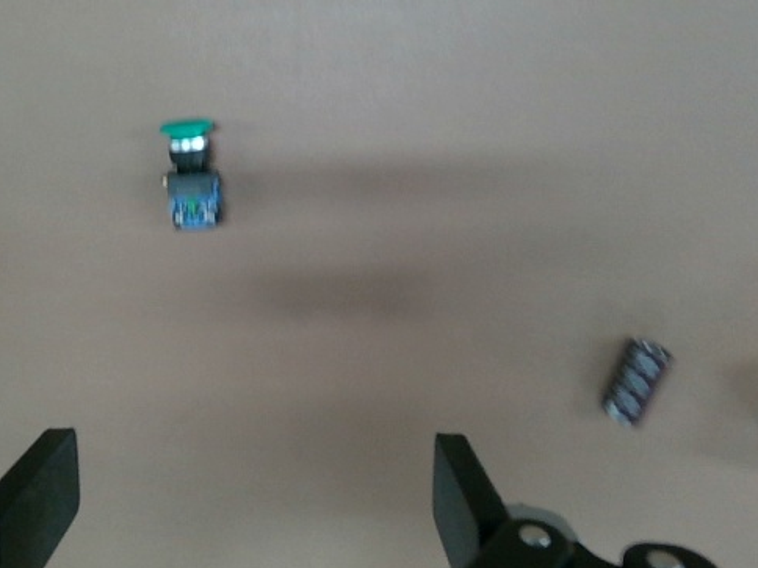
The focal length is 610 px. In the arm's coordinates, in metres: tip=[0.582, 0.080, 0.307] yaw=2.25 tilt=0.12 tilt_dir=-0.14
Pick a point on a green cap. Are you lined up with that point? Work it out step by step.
Green cap: pixel (188, 127)
Spot straight below the gripper: (318, 226)
Gap right in the image: about -0.089 m
Gap up in the image: about 0.077 m
Image right, in the arm's axes = (cos(yaw), sin(yaw)) = (cos(2.25), sin(2.25)) = (-0.628, 0.778)
Image up, in the arm's axes = (-sin(yaw), cos(yaw)) = (-0.778, -0.628)
Move = gap right * image right + gap up * image up = -0.089 * (-0.628, 0.778) + 0.077 * (-0.778, -0.628) = (-0.004, -0.118) m
Target = tip + move = (0.582, 0.080) + (-0.004, -0.118) = (0.578, -0.038) m
Distance to move = sqrt((-0.004)^2 + (-0.118)^2) = 0.118 m
Lined up (within 0.02 m)? 0.118 >= 0.02, so no
